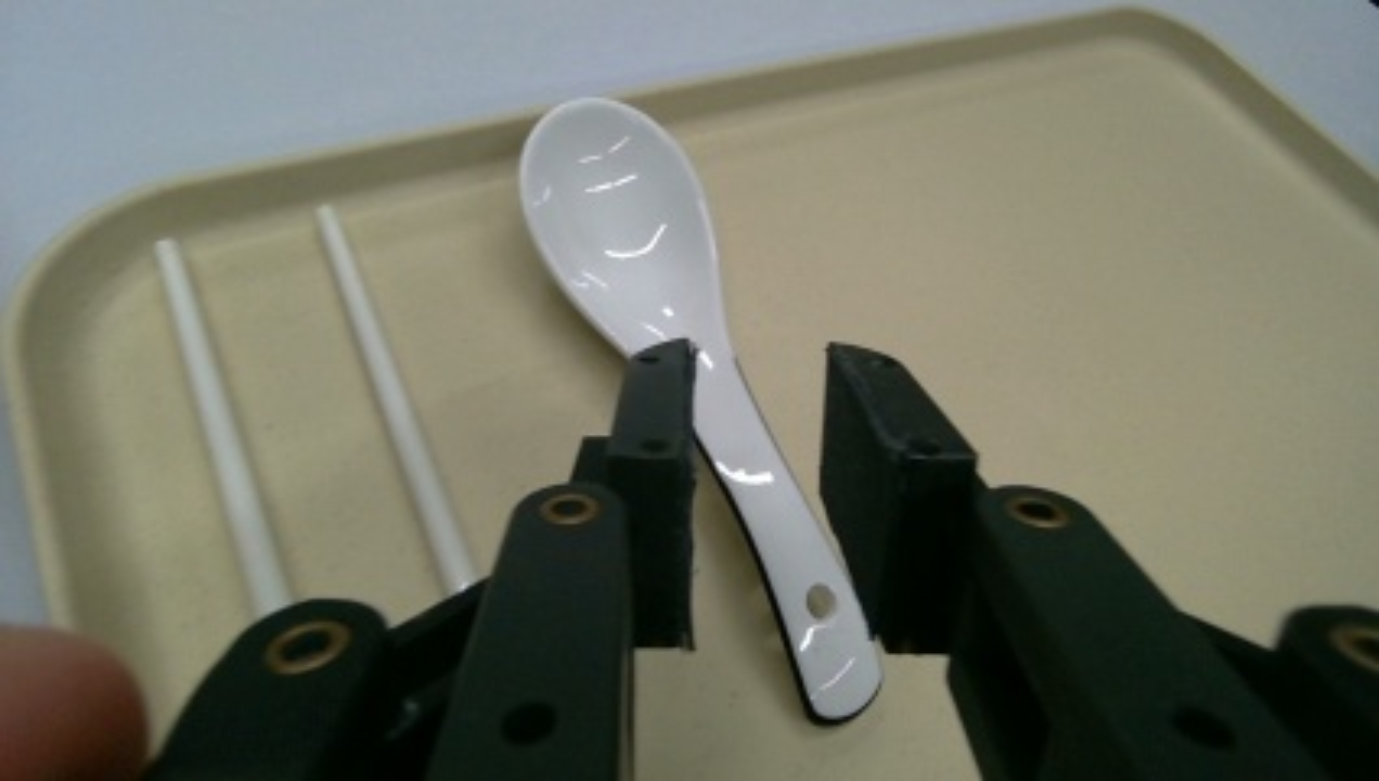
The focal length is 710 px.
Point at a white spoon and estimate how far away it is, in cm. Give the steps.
Position in the image: (616, 206)
Opposite edges: (563, 104), (864, 706)
Span in the image = sqrt((864 - 563)^2 + (706 - 104)^2) = 673 px
Real span: about 13.8 cm
Distance = focal length * real span / span in the image = 710 * 13.8 / 673 = 14.6 cm
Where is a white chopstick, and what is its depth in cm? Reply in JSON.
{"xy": [408, 444], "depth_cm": 13.2}
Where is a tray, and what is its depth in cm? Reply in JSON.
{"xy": [1032, 206], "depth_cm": 21.4}
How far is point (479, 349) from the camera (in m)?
0.147
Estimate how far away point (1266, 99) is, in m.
0.264
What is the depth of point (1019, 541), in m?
0.067
